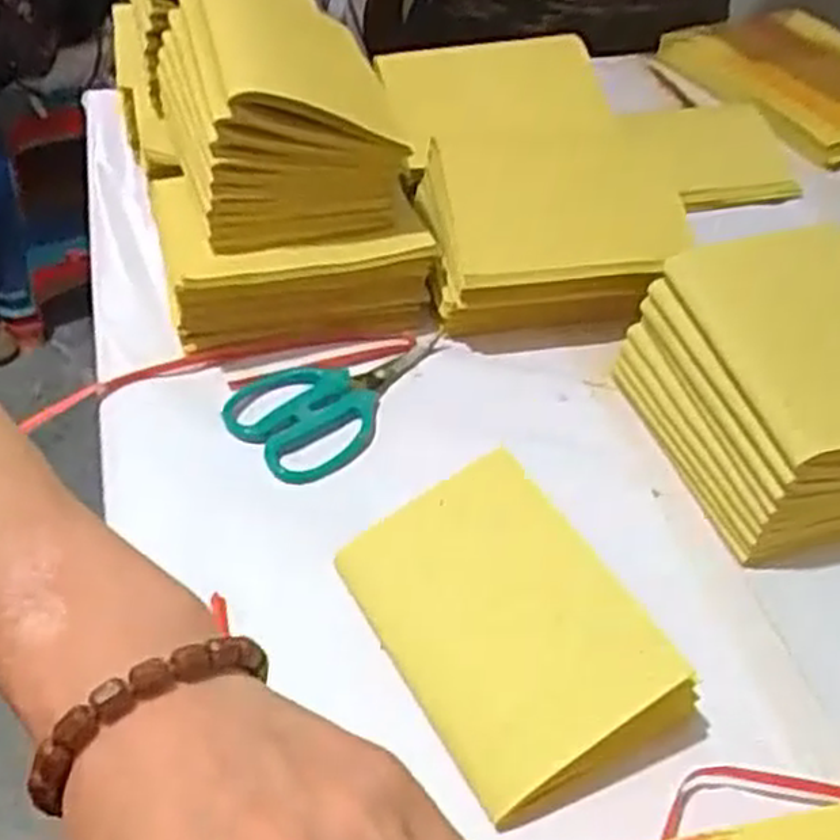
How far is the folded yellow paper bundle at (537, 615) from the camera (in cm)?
48.2
